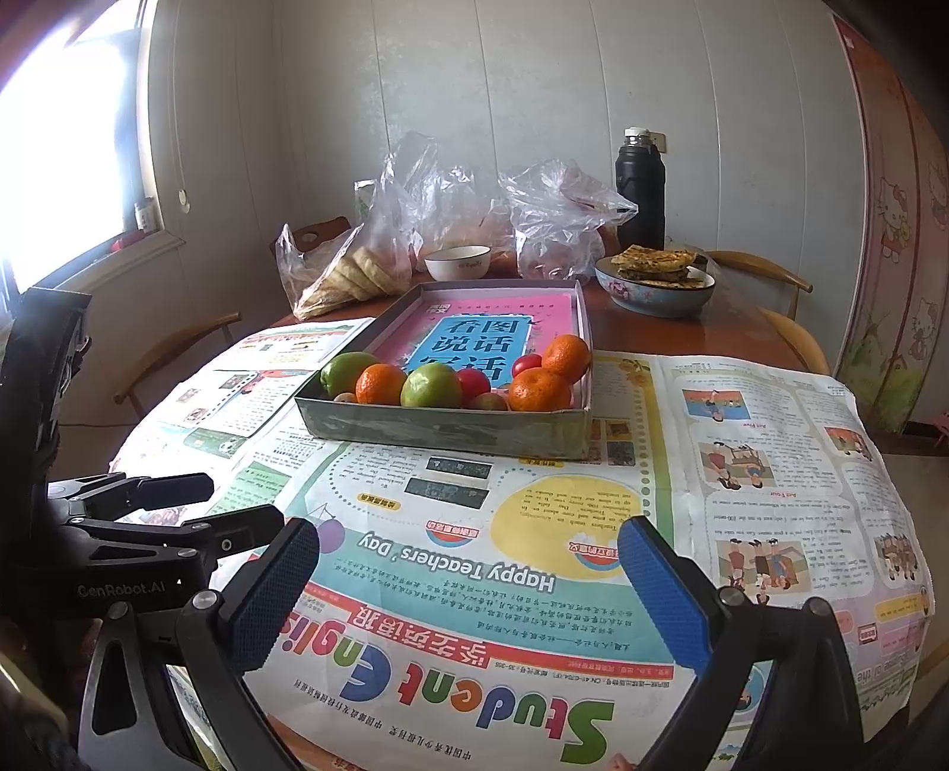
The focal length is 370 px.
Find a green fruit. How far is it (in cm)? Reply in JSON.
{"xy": [433, 384], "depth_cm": 23.7}
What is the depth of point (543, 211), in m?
0.498
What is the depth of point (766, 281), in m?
0.931
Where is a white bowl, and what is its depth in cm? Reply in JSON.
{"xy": [459, 263], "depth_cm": 54.3}
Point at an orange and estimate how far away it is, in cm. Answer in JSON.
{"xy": [380, 381], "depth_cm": 26.0}
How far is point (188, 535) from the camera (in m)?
0.099
